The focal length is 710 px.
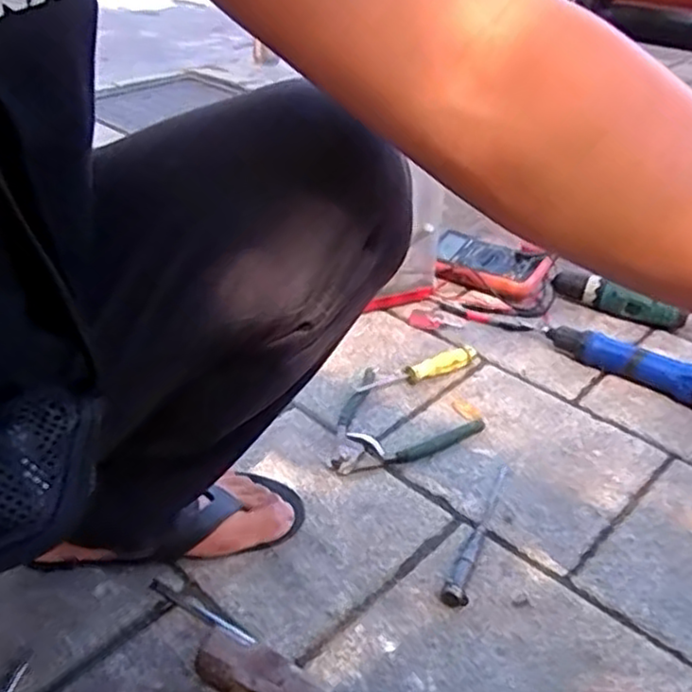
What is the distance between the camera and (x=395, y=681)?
0.581m

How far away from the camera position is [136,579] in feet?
2.109

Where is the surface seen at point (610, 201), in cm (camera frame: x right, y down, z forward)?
(11.2, -6.1, 30.9)

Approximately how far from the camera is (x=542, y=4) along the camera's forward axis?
1.002 ft

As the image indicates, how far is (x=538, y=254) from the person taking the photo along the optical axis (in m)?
1.063

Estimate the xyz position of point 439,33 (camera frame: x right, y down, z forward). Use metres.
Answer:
(0.038, -0.127, 0.296)

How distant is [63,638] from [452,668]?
1.077 ft

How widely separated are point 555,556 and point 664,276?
0.444 metres

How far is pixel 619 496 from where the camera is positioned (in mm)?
763

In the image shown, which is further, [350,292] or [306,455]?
[306,455]

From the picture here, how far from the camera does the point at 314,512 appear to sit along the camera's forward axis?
0.722 meters

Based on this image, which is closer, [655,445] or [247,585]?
[247,585]

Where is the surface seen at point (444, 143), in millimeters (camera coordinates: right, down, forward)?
(44, -90, 321)

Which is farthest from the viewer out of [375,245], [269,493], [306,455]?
[306,455]

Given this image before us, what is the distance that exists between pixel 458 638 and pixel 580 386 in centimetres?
41.8

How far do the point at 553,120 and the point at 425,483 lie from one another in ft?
1.703

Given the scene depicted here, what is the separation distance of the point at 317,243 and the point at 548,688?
1.399 feet

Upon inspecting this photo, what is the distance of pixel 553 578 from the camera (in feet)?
2.212

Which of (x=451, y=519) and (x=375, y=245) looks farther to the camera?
(x=451, y=519)

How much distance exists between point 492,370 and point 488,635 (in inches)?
15.36

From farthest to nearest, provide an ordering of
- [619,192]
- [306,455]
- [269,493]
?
[306,455] → [269,493] → [619,192]

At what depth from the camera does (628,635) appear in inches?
24.77

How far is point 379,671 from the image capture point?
0.587 meters
